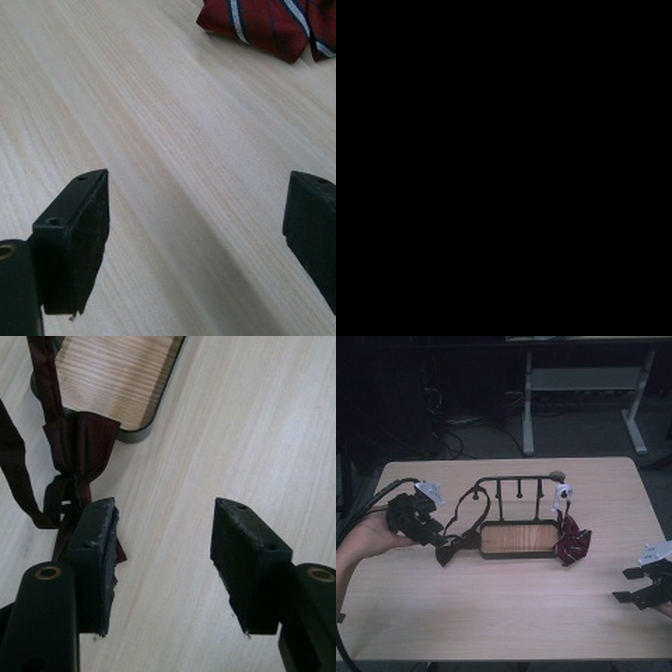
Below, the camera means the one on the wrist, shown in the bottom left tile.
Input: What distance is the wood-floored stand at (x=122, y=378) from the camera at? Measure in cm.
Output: Roughly 25.0 cm.
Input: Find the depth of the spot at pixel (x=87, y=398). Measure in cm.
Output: 24.4 cm from the camera.
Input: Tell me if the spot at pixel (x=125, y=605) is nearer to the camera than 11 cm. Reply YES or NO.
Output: NO
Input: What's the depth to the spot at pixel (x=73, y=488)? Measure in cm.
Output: Looks like 21.0 cm.
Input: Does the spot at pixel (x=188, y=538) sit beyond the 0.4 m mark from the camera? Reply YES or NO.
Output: NO
